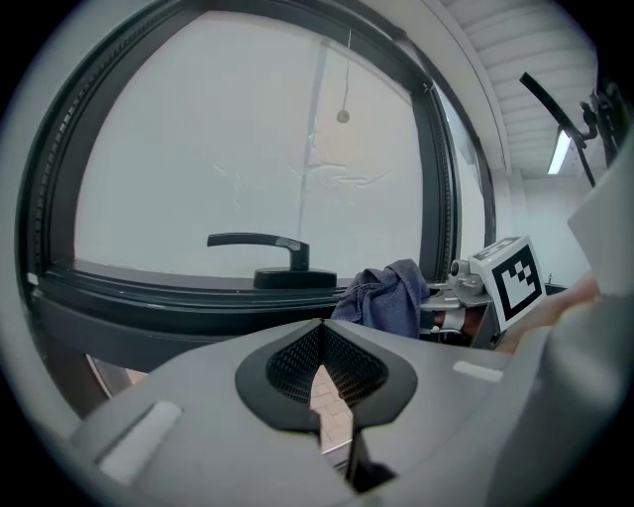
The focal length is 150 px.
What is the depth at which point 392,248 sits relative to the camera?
34.8 centimetres

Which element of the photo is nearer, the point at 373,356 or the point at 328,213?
the point at 373,356

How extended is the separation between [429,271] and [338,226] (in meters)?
0.327

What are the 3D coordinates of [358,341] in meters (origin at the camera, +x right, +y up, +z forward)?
(0.022, -0.052, 0.076)

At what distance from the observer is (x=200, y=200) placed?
170mm

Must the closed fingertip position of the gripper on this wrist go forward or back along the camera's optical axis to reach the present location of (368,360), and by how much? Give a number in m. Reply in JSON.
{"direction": "back", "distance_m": 0.047}

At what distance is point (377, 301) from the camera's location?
0.137 m

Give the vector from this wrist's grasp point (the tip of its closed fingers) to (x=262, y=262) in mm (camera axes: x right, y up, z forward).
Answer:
(-95, 35, 107)

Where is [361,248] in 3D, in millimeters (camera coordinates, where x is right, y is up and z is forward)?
(85, 5, 300)

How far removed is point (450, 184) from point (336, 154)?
14.45 inches

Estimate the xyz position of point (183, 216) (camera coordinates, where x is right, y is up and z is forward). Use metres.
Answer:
(-0.187, 0.047, 0.162)

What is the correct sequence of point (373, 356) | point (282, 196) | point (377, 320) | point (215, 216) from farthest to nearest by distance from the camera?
point (282, 196) > point (215, 216) > point (377, 320) > point (373, 356)

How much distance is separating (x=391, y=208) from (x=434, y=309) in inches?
10.90

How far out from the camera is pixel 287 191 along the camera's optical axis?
22.5 cm

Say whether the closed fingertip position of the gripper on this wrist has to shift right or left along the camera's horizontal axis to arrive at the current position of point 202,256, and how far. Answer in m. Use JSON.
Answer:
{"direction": "left", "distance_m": 0.171}

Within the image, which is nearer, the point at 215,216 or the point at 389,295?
the point at 389,295

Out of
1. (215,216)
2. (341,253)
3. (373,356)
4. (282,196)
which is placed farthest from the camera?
(341,253)

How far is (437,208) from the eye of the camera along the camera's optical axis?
366 millimetres

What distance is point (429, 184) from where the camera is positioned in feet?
1.260

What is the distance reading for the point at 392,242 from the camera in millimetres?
346

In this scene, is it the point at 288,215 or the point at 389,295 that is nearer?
the point at 389,295

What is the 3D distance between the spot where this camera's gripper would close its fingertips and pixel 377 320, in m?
0.056

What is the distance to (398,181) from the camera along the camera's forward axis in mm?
347

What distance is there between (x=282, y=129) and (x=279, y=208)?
0.467ft

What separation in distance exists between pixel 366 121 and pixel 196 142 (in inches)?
14.16

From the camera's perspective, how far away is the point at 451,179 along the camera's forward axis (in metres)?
0.343

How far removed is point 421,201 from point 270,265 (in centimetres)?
46.9
